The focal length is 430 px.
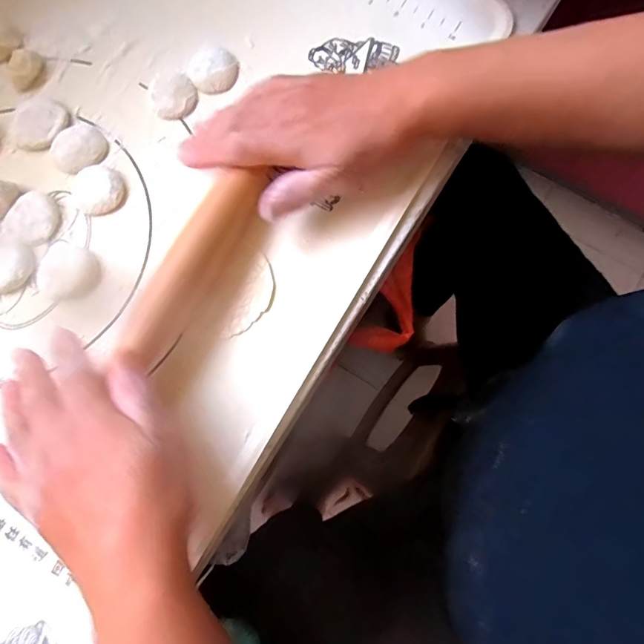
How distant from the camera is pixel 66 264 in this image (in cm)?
30.6

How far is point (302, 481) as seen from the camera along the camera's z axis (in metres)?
1.054

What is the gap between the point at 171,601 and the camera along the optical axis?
189 mm

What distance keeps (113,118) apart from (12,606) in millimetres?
340

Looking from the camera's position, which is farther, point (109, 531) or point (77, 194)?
point (77, 194)

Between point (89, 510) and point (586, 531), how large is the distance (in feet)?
0.800

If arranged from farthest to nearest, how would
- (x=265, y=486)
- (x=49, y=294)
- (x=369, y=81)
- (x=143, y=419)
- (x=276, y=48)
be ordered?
(x=265, y=486), (x=276, y=48), (x=49, y=294), (x=369, y=81), (x=143, y=419)

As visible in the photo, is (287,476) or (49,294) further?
(287,476)

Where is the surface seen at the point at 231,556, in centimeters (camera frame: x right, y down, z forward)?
(-7.9, 20.5, 37.6)

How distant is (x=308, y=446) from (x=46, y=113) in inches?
35.51

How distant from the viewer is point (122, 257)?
306 millimetres

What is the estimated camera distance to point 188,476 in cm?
22.4

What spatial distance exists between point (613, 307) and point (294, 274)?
20.9 centimetres

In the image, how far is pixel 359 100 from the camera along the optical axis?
26.2 cm

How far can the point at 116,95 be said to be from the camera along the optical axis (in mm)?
337

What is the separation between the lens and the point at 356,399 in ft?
3.576

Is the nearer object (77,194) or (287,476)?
(77,194)

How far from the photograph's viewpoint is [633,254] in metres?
1.167

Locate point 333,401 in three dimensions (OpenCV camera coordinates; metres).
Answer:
(0.029, 0.202, 1.089)

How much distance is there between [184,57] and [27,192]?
6.19 inches

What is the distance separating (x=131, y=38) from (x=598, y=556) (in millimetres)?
467

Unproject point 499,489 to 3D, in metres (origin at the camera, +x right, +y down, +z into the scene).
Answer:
(0.106, 0.099, 0.256)

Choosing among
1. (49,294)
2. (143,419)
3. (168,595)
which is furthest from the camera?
(49,294)
